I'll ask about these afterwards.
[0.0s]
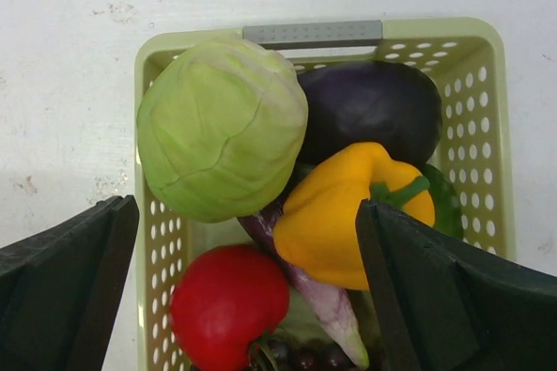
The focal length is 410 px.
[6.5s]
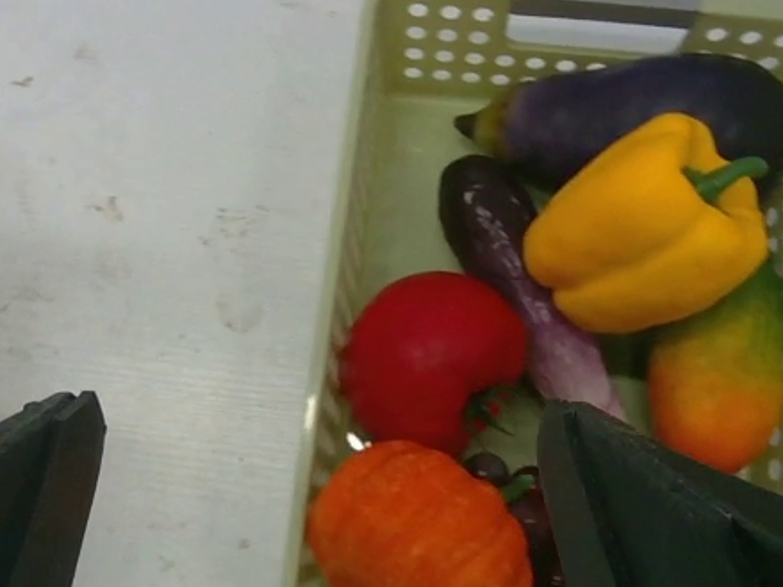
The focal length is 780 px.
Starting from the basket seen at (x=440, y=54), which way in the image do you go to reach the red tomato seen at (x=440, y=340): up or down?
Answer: Down
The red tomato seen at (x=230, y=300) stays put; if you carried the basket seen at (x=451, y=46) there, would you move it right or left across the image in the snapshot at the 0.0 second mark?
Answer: Left
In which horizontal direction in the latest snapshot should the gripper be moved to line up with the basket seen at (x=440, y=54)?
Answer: Right
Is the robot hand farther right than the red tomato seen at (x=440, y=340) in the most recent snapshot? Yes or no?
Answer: No
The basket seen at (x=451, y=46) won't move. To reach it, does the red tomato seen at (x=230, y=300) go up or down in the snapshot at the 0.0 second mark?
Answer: Up
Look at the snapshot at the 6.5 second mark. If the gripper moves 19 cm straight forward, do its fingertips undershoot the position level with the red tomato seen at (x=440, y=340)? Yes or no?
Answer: No
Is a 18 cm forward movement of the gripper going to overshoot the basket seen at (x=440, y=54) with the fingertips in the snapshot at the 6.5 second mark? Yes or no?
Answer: No
